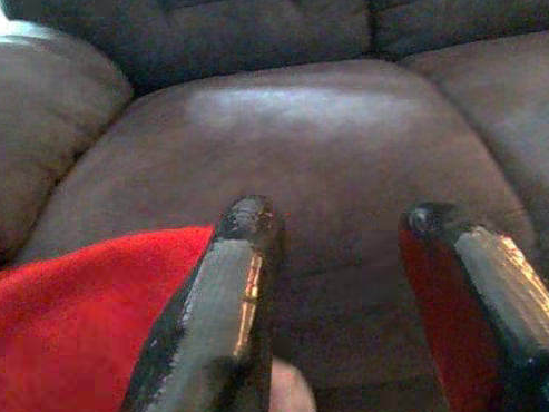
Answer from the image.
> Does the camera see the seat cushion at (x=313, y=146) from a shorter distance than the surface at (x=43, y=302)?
Nope.
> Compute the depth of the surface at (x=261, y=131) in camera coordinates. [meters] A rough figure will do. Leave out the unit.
0.50
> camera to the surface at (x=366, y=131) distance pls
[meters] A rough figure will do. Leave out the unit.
0.48
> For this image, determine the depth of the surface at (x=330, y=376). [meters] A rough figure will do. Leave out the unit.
0.46
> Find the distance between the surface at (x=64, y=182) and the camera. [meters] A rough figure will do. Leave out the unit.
0.49
